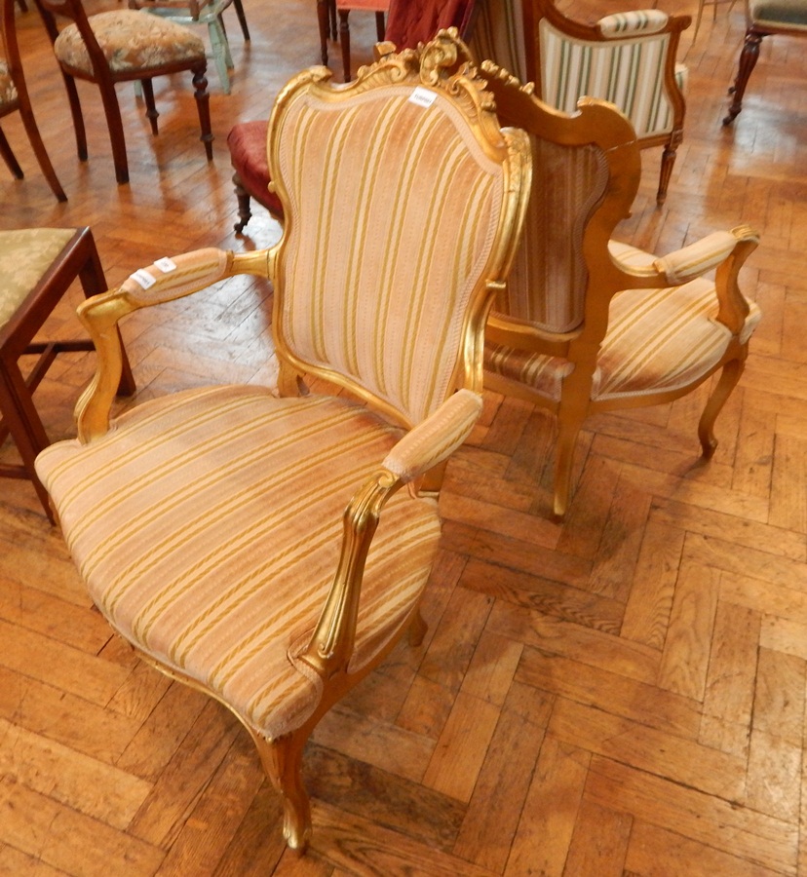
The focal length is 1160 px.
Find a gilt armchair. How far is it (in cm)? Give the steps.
Position in the image: (306, 476)
Edges: (201, 686), (452, 31)
Size in the image = sqrt((452 - 201)^2 + (686 - 31)^2) = 701 px
True size: about 96.3 cm
Distance from the camera = focal length * true size / size in the image = 1160 * 96.3 / 701 = 159.4 cm
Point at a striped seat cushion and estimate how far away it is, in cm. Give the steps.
Position in the image: (236, 536)
Edges: (37, 466), (414, 600)
Size in the image = sqrt((414 - 37)^2 + (600 - 466)^2) = 400 px
True size: about 54.2 cm
Distance from the camera = focal length * true size / size in the image = 1160 * 54.2 / 400 = 157.2 cm
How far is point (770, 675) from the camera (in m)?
1.86
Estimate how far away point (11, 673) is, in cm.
188.3
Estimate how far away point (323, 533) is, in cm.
156.7
